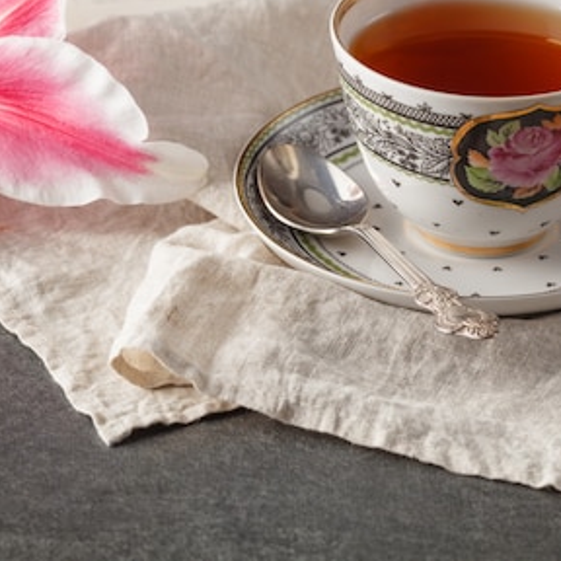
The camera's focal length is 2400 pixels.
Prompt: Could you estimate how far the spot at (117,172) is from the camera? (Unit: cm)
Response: 75.7

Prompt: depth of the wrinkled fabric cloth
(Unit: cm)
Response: 70.5

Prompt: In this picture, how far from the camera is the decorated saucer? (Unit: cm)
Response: 74.0

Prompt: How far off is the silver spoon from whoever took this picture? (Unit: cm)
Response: 76.2

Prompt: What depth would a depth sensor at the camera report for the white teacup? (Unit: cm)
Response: 70.5

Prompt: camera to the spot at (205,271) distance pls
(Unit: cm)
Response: 72.2

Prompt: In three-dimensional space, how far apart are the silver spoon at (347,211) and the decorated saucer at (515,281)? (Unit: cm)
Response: 5.9

